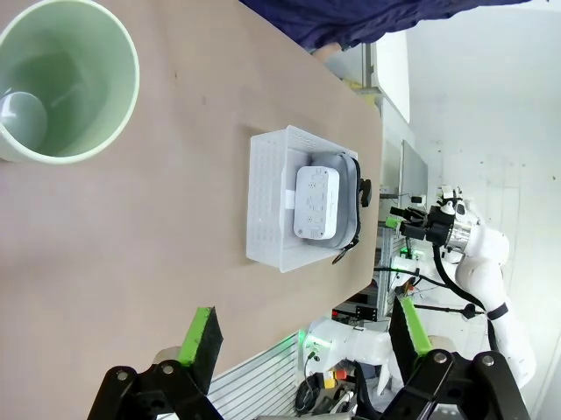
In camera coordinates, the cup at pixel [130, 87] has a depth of 0.153 m.
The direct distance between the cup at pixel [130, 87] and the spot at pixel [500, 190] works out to 3.618 m.
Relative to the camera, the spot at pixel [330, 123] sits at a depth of 0.725 m.
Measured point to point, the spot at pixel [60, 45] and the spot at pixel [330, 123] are 0.645 m apart.
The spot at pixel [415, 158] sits 2.214 m from the camera.
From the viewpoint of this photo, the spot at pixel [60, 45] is 0.146 m away.
